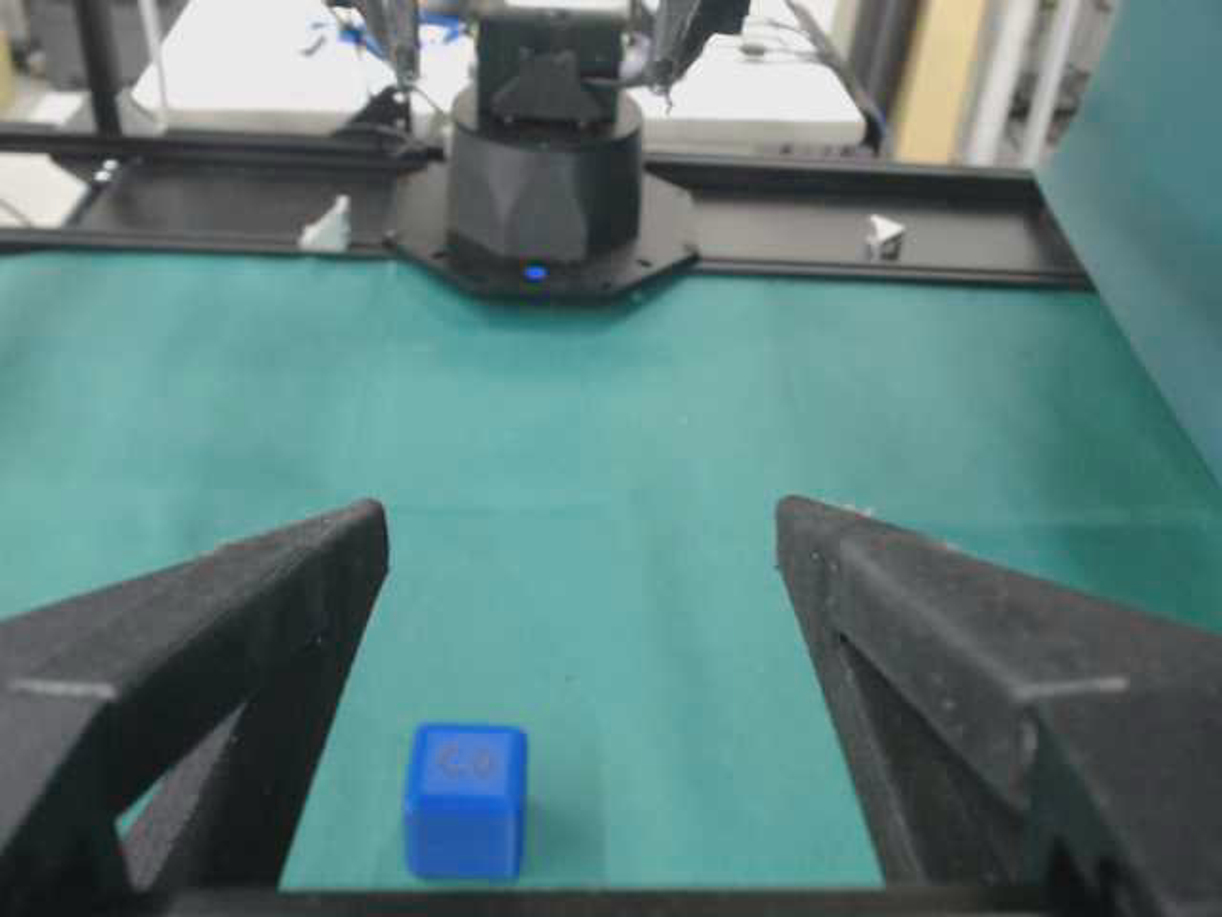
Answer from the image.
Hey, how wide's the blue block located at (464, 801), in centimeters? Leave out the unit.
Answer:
3.9
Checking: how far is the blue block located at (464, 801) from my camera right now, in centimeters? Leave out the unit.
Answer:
41.3
